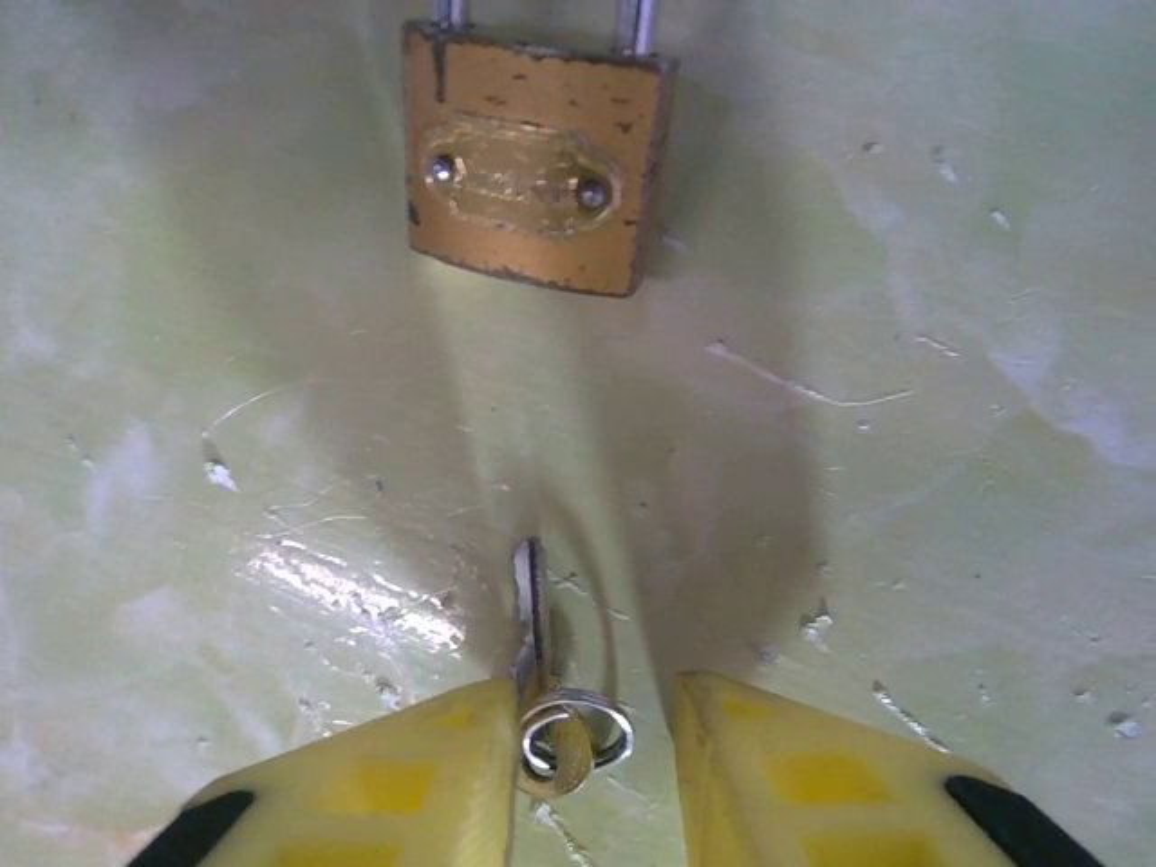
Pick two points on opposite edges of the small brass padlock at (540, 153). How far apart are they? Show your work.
Real span: about 2.5 cm
Edge pixels: (540, 46), (540, 284)
Apparent span = 284 - 46 = 238 px
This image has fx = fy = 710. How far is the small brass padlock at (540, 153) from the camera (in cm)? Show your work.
Distance from the camera = focal length * real span / apparent span = 710 * 2.5 / 238 = 7.5 cm
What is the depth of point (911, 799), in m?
0.06
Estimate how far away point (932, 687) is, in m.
0.09
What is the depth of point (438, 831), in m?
0.06
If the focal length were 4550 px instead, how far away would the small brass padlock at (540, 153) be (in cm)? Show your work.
Distance from the camera = focal length * real span / apparent span = 4550 * 2.5 / 238 = 47.8 cm
